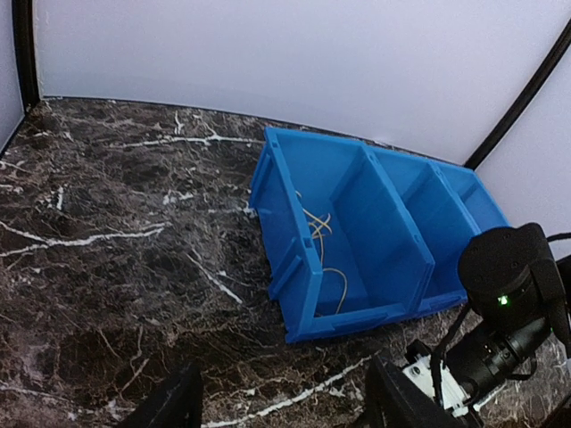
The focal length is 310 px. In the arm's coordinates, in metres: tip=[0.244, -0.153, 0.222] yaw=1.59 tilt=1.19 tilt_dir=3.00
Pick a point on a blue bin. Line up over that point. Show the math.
Blue bin: at (319, 174)
Spot straight below the gripper: (206, 417)
Error right in the picture ~ 0.116 m
Error up in the picture ~ 0.318 m
Picture right, in the arm's axes = (cos(yaw), sin(yaw)) = (cos(1.59), sin(1.59)) = (-0.019, 1.000)
Picture up, in the arm's axes = (-sin(yaw), cos(yaw)) = (-1.000, -0.019)
Move = error right * picture right + error up * picture up = 0.116 * (-0.019, 1.000) + 0.318 * (-1.000, -0.019) = (-0.320, 0.110) m
Target = tip + move = (0.244, -0.153) + (-0.320, 0.110) = (-0.076, -0.043) m
Distance to move = sqrt((-0.320)**2 + 0.110**2) = 0.338 m
Lined up before moving (within 0.02 m)? 0.338 >= 0.02, so no
